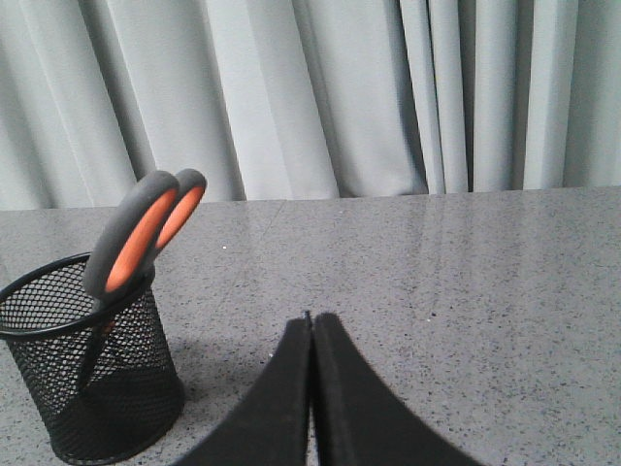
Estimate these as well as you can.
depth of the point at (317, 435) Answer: approximately 0.092 m
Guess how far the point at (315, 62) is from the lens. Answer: approximately 0.586 m
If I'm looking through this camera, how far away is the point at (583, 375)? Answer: approximately 0.292 m
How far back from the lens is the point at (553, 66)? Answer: approximately 0.520 m
